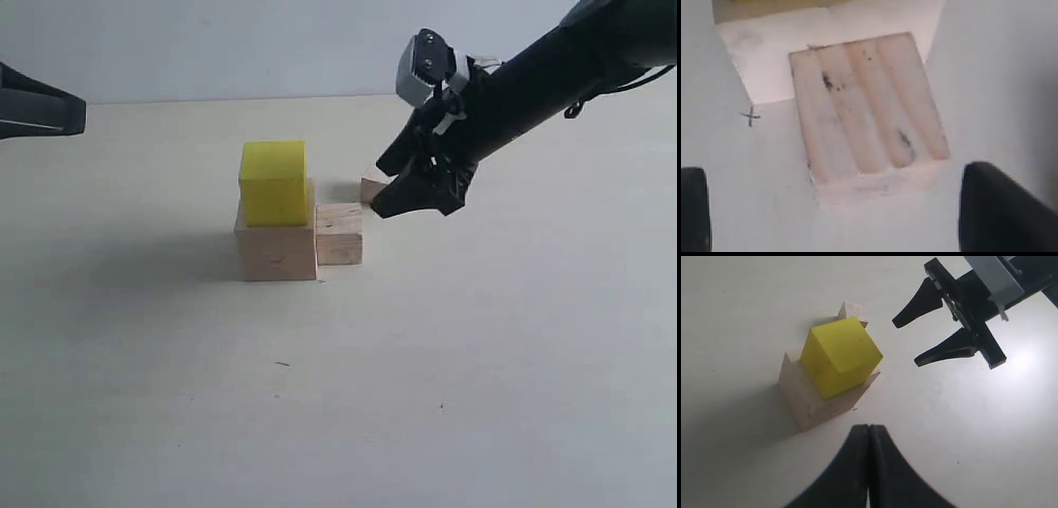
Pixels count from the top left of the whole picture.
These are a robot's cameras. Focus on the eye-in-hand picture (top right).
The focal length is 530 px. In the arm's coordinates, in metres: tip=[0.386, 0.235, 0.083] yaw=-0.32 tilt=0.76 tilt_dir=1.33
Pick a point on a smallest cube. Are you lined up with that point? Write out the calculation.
Smallest cube: at (869, 107)
Spot straight below the gripper: (846, 240)
Error right in the image ~ 0.010 m
Error up in the image ~ 0.041 m
Image right, in the arm's axes = (cos(yaw), sin(yaw)) = (cos(-0.32), sin(-0.32)) = (0.949, -0.315)
Image up, in the arm's axes = (-sin(yaw), cos(yaw)) = (0.315, 0.949)
Move = error right * image right + error up * image up = 0.010 * (0.949, -0.315) + 0.041 * (0.315, 0.949) = (0.022, 0.036) m
New position = tip + move = (0.386, 0.235) + (0.022, 0.036) = (0.408, 0.271) m
Distance to move = sqrt(0.022**2 + 0.036**2) = 0.042 m
Lined up (within 0.02 m)? 0.042 >= 0.02, so no
